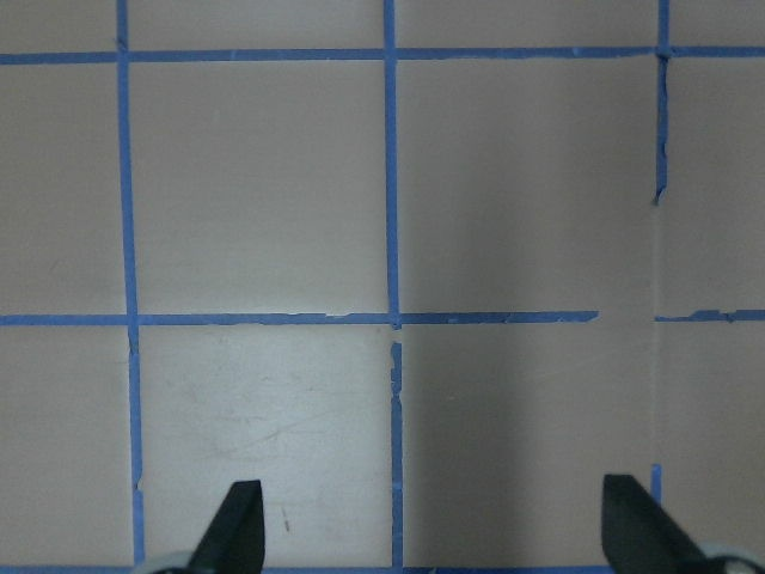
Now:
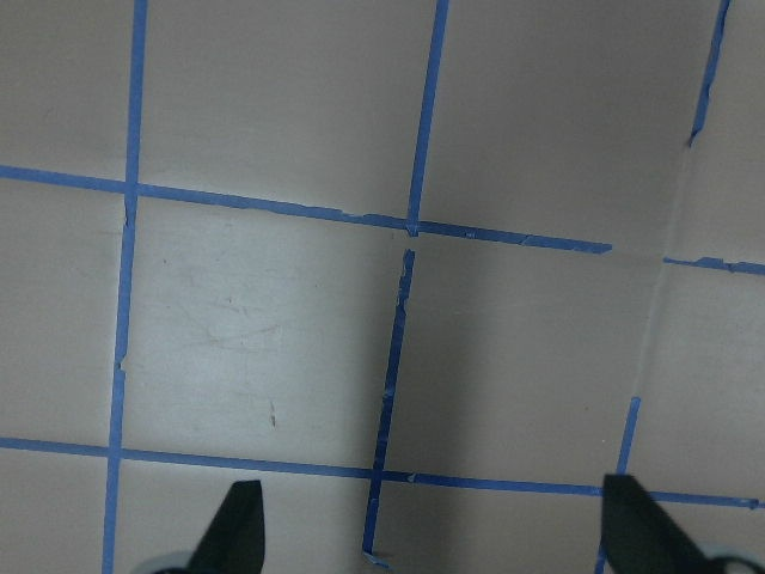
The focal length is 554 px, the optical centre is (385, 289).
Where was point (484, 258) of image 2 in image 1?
[470, 341]
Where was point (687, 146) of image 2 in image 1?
[655, 205]
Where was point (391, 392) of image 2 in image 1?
[399, 486]
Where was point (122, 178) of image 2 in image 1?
[123, 312]
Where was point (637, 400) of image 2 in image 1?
[658, 467]
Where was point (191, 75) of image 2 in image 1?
[176, 213]
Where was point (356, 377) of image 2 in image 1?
[361, 474]
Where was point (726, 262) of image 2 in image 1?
[722, 312]
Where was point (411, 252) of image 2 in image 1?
[398, 345]
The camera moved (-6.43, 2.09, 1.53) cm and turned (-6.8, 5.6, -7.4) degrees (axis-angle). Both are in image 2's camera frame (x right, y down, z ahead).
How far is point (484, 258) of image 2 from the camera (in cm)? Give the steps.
In image 1: (470, 341)
Lens distortion: small
Corrected for the turn = (470, 341) rotated by (6.8, -5.6, 7.4) degrees = (412, 282)
Parallax in x = 412 - 484 = -72 px
Pixels from centre = 412 - 385 = 27 px
Depth = (focal length * move right - pixels from centre * move ahead) / parallax = (554 * (-6.43) - 27 * 1.53) / (-72) = (-3562.22 - 41.31) / (-72) = -3603.53 / (-72) = 50.0 cm
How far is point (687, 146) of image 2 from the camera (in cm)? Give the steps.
In image 1: (655, 205)
Lens distortion: small
Corrected for the turn = (655, 205) rotated by (6.8, -5.6, 7.4) degrees = (608, 173)
Parallax in x = 608 - 687 = -79 px
Pixels from centre = 608 - 385 = 223 px
Depth = (focal length * move right - pixels from centre * move ahead) / parallax = (554 * (-6.43) - 223 * 1.53) / (-79) = (-3562.22 - 341.19) / (-79) = -3903.41 / (-79) = 49.4 cm
